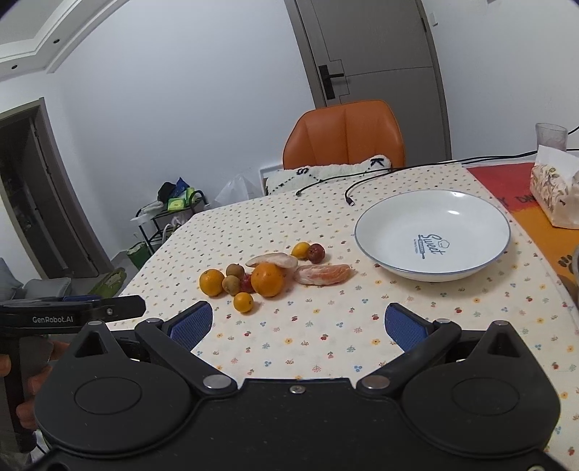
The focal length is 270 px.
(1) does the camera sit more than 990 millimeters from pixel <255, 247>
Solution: Nope.
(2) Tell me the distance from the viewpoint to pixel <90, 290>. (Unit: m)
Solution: 2.178 meters.
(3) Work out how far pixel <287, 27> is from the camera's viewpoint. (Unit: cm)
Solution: 136.9 centimeters.
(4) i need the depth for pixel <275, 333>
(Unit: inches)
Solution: 11.2 inches.
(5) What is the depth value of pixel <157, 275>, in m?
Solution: 0.472 meters.
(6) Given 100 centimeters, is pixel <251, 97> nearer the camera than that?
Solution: Nope.
